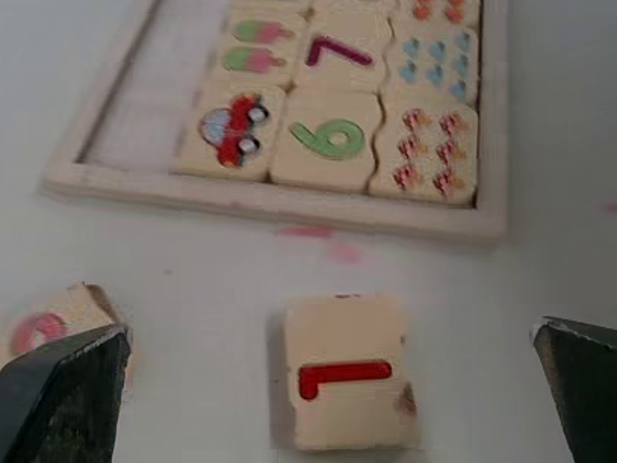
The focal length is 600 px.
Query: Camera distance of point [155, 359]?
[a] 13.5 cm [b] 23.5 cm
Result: a
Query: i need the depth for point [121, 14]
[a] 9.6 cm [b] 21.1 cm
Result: b
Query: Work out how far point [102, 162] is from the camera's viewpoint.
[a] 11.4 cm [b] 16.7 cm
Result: b
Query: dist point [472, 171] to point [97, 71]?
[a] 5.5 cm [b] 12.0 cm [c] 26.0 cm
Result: b
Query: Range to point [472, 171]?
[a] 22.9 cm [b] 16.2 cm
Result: b
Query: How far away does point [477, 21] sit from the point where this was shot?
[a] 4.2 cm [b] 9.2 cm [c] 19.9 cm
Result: c
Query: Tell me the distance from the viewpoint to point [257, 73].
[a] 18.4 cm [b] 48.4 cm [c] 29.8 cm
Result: a
